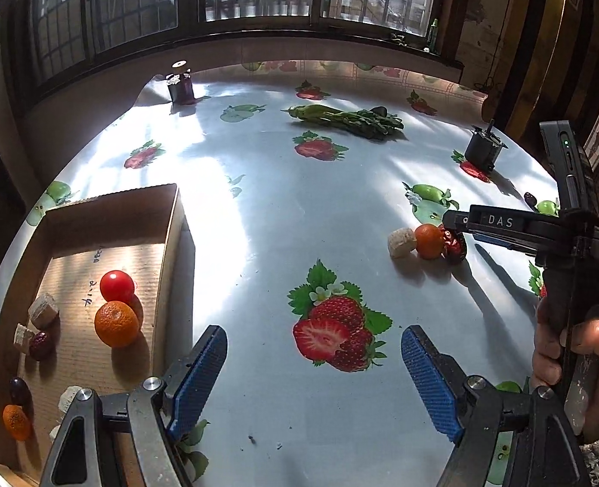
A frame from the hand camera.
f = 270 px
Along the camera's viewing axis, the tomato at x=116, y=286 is 0.172 m out.
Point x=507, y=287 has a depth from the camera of 0.213 m.
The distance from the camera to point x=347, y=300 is 0.204 m.
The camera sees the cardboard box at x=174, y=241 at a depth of 0.215 m.
